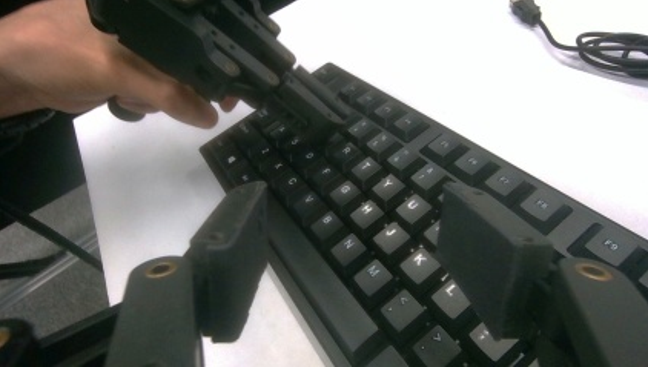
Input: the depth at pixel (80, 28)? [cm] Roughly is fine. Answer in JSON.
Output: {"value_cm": 17}
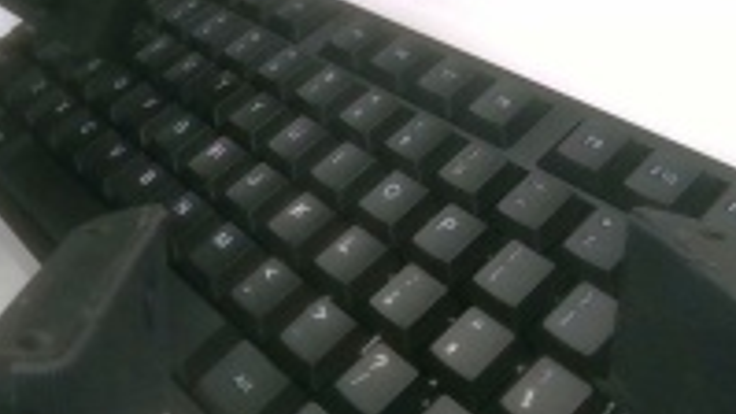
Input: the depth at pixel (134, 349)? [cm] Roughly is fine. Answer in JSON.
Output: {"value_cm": 8}
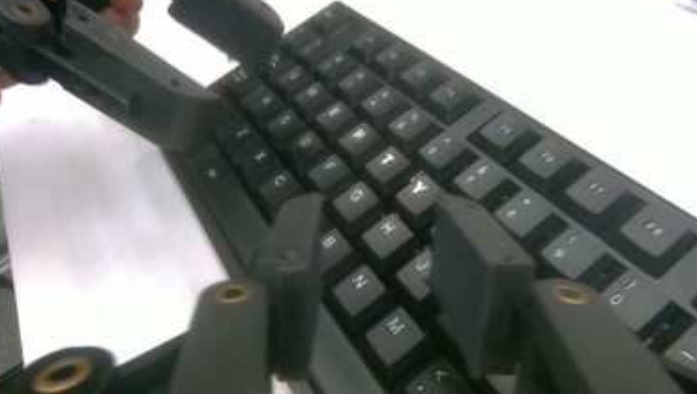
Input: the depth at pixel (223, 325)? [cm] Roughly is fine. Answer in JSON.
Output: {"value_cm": 6}
